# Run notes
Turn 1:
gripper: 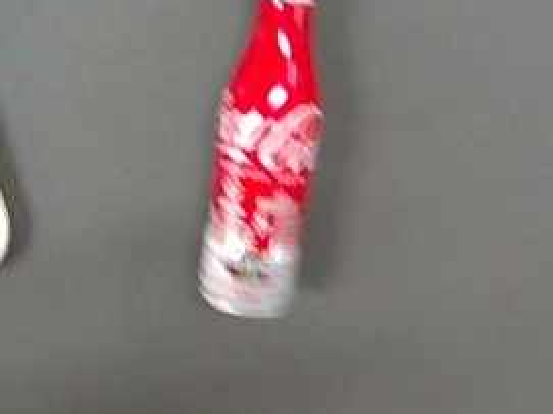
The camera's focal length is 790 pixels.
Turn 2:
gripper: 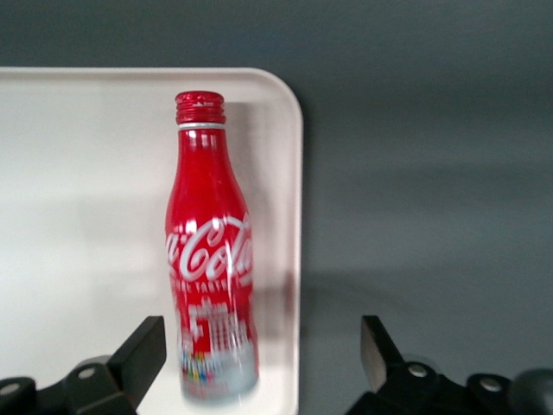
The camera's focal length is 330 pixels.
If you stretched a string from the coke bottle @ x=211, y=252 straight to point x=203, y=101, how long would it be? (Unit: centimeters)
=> about 8.7 centimeters
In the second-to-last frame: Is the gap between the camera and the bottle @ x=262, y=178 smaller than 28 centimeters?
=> no
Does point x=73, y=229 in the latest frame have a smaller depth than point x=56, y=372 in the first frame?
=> yes
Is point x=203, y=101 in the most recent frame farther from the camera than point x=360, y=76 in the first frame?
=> no
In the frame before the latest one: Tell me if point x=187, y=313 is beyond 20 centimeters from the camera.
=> yes
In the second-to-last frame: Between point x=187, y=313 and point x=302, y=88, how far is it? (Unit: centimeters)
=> about 16.3 centimeters
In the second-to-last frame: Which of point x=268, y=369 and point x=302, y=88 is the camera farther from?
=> point x=268, y=369
